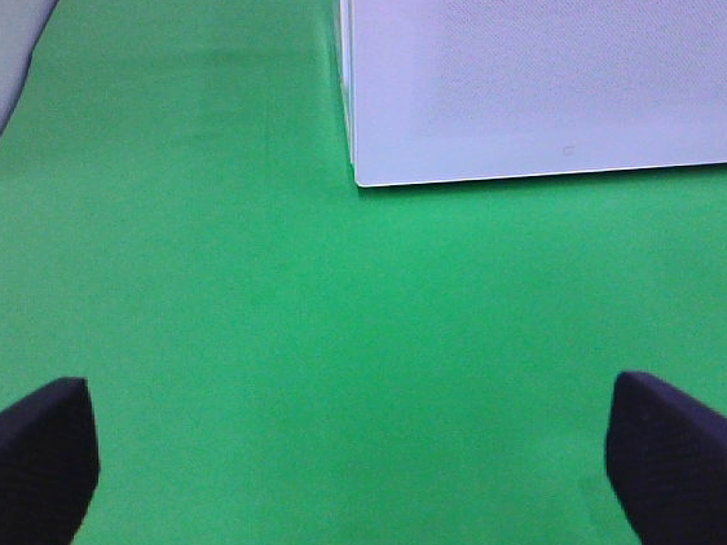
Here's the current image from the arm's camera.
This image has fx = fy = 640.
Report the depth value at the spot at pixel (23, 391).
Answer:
approx. 41.8 centimeters
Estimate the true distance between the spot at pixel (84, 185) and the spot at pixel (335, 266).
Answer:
approx. 24.1 centimeters
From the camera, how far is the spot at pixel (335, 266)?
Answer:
approx. 47.7 centimeters
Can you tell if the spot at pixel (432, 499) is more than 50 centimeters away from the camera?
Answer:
no
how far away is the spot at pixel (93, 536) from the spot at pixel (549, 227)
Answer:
approx. 36.8 centimeters
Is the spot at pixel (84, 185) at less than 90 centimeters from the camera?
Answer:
yes
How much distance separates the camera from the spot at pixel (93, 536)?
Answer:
approx. 35.7 centimeters
